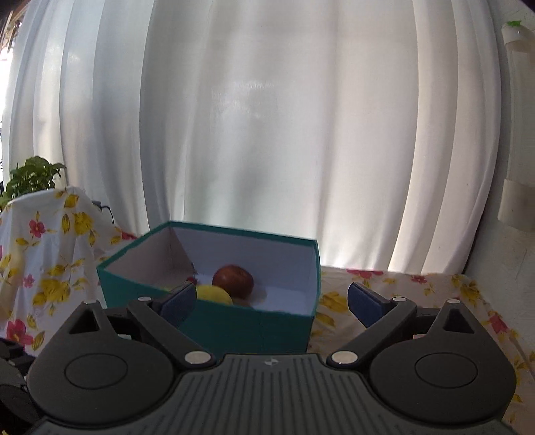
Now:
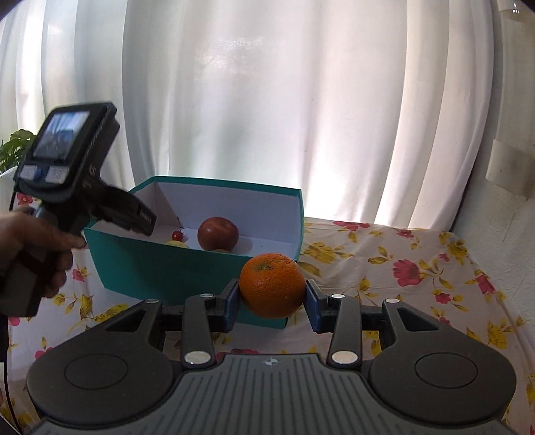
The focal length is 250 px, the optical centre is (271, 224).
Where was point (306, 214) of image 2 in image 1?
[321, 264]
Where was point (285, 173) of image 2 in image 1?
[300, 222]
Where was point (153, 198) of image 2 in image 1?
[168, 243]
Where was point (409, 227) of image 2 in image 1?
[422, 272]
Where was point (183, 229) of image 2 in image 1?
[196, 275]
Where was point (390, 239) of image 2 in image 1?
[403, 285]
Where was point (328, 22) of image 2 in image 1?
[342, 68]
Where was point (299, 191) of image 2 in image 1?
[315, 241]
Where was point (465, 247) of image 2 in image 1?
[478, 288]
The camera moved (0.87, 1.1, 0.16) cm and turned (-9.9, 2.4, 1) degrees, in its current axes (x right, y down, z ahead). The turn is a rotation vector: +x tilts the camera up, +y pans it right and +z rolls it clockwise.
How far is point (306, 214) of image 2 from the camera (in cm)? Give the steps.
Same point in image 1: (321, 264)
Lens distortion: small
Without the rotation = (321, 264) rotated by (9.9, -2.4, -1) degrees = (310, 220)
Shift in y = 220 - 214 = 6 px, too small to triangulate
Depth ≈ 57.6 cm
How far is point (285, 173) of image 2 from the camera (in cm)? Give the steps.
Same point in image 1: (300, 222)
Lens distortion: small
Without the rotation = (300, 222) rotated by (9.9, -2.4, -1) degrees = (289, 178)
Shift in y = 178 - 173 = 5 px, too small to triangulate
Depth ≈ 52.8 cm
